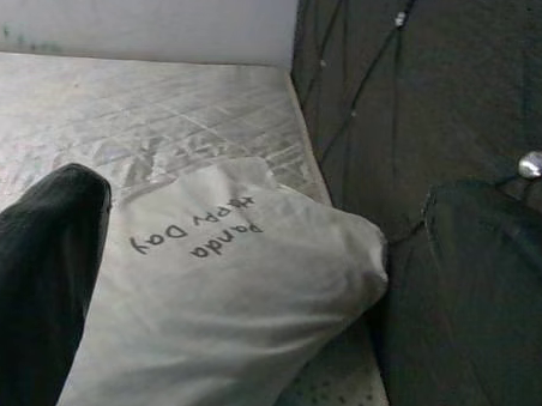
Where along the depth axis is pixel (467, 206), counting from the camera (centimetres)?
It's roughly 9.1 cm from the lens.
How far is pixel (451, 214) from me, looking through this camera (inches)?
About 3.8 in from the camera.
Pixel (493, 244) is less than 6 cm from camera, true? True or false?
false
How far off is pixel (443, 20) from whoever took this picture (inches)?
I'd estimate 18.2 in.
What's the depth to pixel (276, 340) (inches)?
Roughly 18.3 in.
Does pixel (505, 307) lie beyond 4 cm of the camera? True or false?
true
